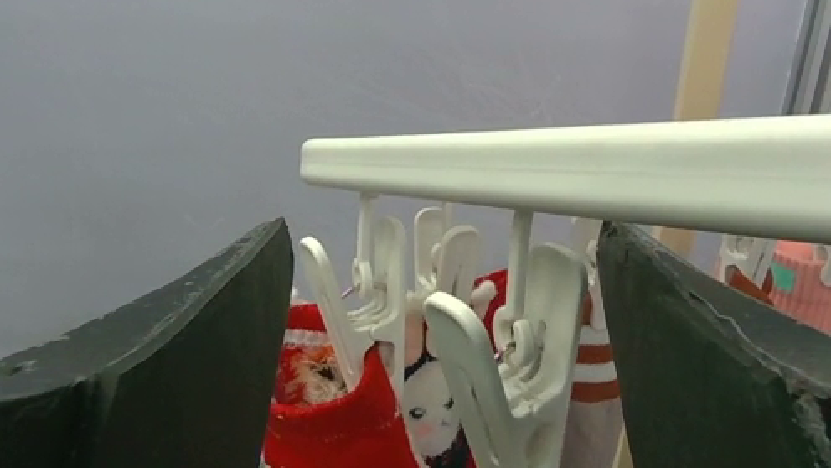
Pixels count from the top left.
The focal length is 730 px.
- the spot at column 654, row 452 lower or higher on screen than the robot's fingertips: lower
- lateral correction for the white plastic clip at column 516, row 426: right 0.6 in
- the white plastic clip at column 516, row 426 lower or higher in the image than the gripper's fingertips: lower
